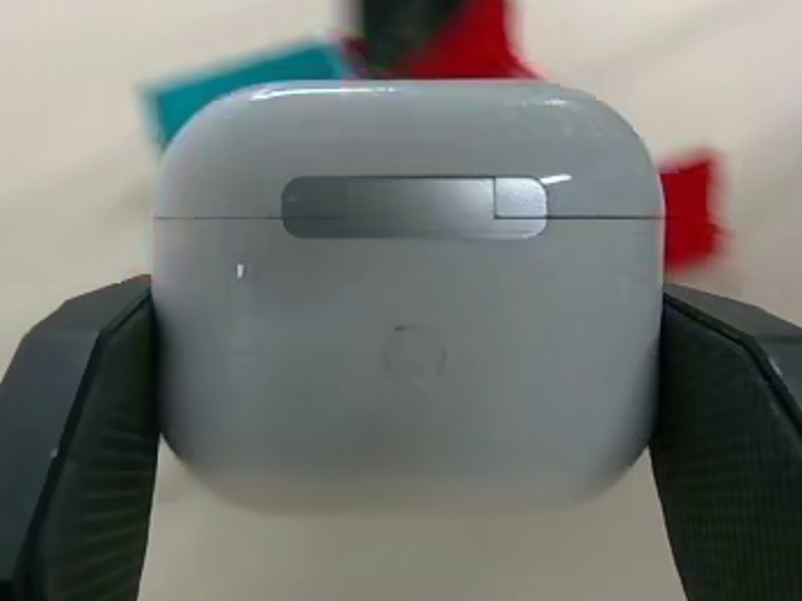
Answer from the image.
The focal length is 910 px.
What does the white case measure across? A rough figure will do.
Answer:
2in.
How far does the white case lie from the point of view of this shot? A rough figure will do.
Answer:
3in.
